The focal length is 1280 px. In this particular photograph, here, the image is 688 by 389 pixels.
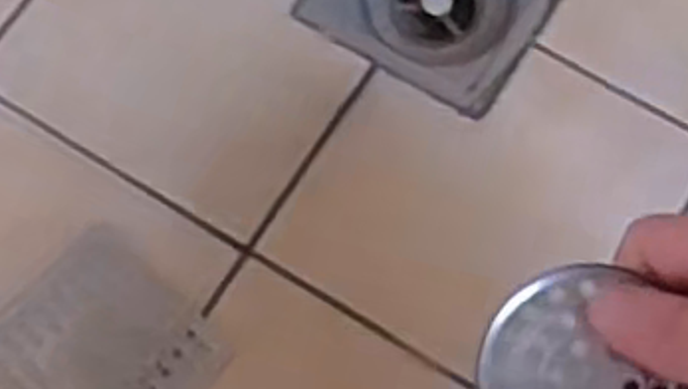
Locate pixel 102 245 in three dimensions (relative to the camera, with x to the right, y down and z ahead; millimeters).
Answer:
(-100, 21, 538)

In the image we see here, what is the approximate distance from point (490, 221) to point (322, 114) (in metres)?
0.087

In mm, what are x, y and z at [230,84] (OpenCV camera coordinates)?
(-50, -49, 565)

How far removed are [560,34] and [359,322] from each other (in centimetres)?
15.9

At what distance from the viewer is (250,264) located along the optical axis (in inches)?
21.15

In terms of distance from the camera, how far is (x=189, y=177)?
0.548 m

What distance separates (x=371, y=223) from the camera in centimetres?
54.4

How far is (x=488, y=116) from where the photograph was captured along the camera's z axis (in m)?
0.557

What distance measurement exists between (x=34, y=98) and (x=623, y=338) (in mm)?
315

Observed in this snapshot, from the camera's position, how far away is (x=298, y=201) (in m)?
0.547

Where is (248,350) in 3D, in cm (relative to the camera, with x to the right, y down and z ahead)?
(-3.9, 6.3, 52.7)

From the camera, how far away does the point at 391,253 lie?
540mm

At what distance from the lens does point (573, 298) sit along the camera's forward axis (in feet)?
1.152

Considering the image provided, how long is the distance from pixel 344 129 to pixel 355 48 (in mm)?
39

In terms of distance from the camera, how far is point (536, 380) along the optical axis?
34.8cm

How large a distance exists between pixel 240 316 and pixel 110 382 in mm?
58

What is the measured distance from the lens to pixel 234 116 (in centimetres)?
56.0

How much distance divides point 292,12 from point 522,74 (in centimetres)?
10.7
